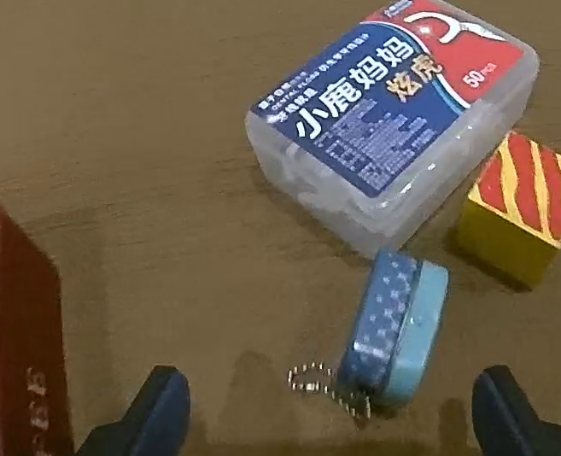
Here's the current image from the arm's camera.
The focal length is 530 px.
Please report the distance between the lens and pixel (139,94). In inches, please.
Depth: 8.8 inches.
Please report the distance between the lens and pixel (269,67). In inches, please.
Depth: 8.6 inches.
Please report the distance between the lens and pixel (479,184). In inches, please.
Depth: 5.5 inches.
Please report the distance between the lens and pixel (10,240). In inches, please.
Depth: 5.7 inches.
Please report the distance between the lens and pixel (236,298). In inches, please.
Depth: 6.7 inches.
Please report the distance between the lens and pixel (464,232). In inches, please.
Depth: 6.1 inches.
